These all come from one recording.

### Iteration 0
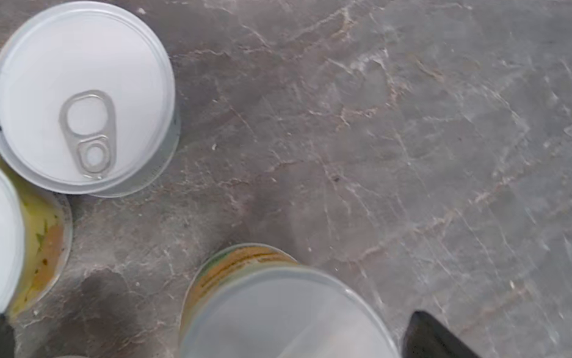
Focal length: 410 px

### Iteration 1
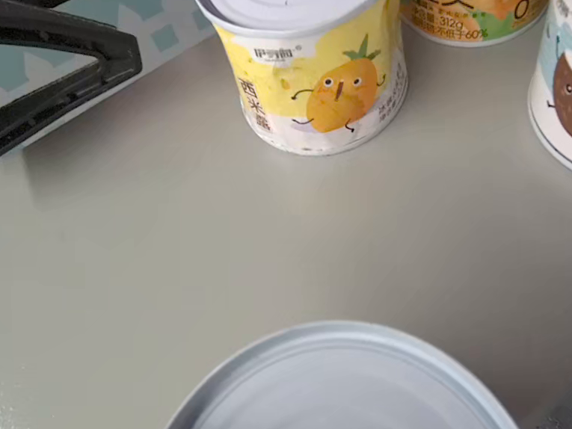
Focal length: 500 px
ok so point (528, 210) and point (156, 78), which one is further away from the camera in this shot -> point (156, 78)
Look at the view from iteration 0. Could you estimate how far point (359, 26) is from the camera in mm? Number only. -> 245
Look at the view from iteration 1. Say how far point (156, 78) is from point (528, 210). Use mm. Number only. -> 175
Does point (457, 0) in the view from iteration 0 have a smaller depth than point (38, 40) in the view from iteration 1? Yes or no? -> No.
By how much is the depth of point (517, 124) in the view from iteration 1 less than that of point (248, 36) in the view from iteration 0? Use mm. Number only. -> 41
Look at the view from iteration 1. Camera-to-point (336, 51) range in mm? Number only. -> 159
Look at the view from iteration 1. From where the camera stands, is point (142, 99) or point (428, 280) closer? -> point (428, 280)
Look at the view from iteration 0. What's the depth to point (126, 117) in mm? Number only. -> 156
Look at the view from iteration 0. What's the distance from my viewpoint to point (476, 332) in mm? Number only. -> 248
